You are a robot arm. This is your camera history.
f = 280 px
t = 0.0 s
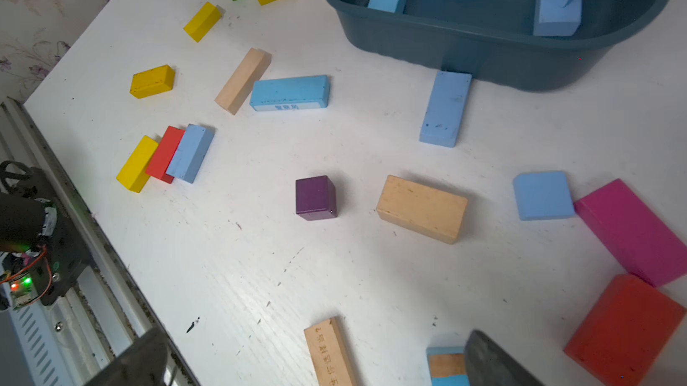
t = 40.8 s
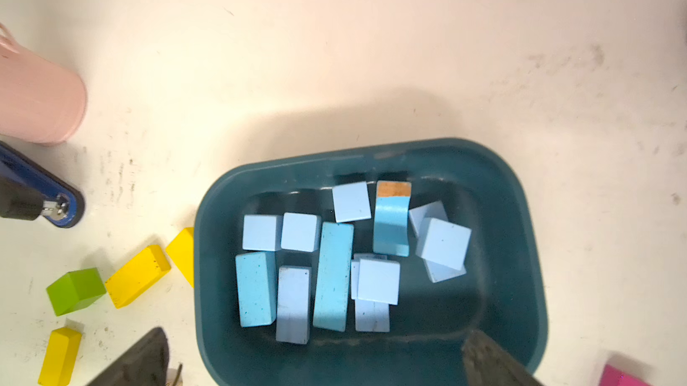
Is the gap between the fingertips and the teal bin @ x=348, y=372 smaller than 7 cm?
no
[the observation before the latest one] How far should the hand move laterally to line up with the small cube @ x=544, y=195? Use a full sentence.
Measured sideways from the fingers, the position of the small cube @ x=544, y=195 is 16.2 cm to the right.
